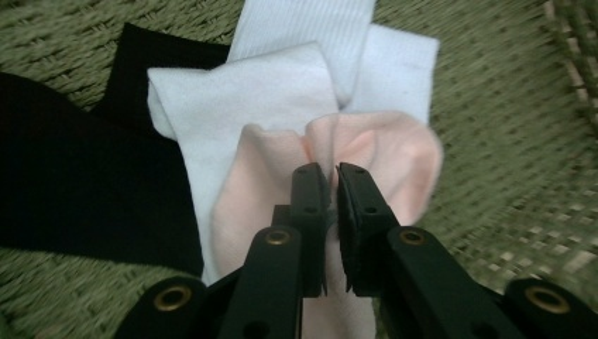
Please tell me the depth of point x=453, y=65 as seen from the camera. ~20.1 cm
Please tell me the depth of the black cloth at pixel x=72, y=175 as seen from the camera. ~14.3 cm
Please tell me the depth of point x=148, y=68 as seen from the camera. ~15.3 cm
Please tell me the depth of point x=315, y=60 as seen from the camera. ~15.0 cm
Please tell me the depth of point x=222, y=125 as seen from the camera. ~14.6 cm
